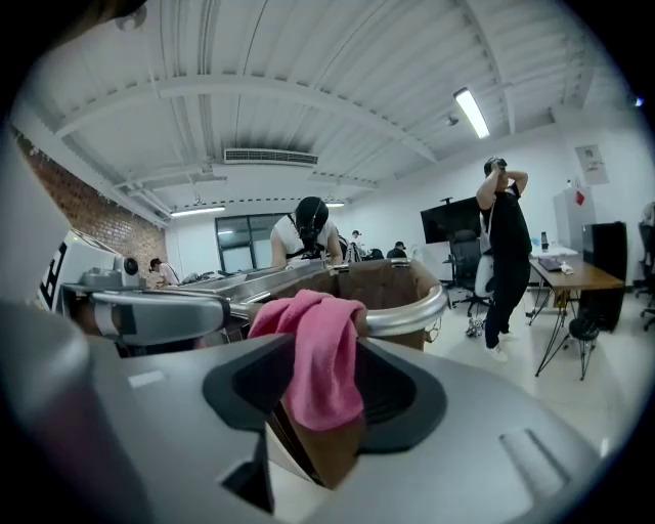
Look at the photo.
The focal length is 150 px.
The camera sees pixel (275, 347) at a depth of 8.3cm.
